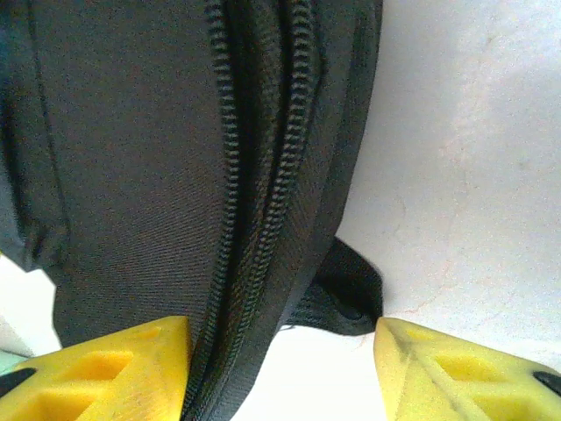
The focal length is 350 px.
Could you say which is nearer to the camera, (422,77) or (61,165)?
(422,77)

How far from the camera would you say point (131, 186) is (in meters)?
0.184

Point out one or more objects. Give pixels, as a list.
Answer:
- zip (230, 175)

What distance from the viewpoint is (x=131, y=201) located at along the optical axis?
7.31 inches

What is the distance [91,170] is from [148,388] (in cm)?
16.8

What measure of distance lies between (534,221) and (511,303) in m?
0.031

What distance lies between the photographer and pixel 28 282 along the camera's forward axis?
40.5 cm

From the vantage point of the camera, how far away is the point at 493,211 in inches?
4.66

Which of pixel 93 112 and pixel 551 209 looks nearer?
pixel 551 209

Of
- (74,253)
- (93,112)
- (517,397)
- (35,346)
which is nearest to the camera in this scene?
(517,397)

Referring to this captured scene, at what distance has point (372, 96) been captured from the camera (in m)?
0.133

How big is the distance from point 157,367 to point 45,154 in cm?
21.1

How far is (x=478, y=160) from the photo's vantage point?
117mm

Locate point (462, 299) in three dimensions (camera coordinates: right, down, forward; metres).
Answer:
(0.071, 0.034, 0.131)

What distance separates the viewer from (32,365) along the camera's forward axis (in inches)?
2.60

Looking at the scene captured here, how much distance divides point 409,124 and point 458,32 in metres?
0.033

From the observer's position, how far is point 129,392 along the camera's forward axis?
0.061 m

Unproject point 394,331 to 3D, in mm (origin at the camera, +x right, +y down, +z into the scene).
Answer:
(28, 29, 82)
